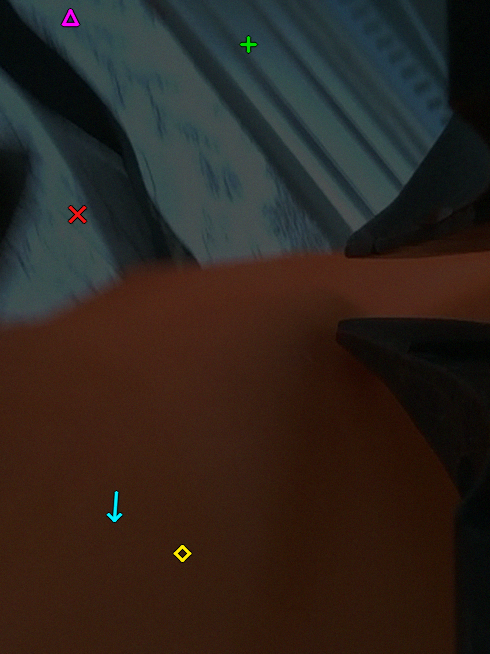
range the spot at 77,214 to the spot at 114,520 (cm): 9.6
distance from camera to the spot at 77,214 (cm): 19.9
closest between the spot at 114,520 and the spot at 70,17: spot at 114,520
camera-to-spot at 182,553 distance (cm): 16.6
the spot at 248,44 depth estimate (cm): 27.3
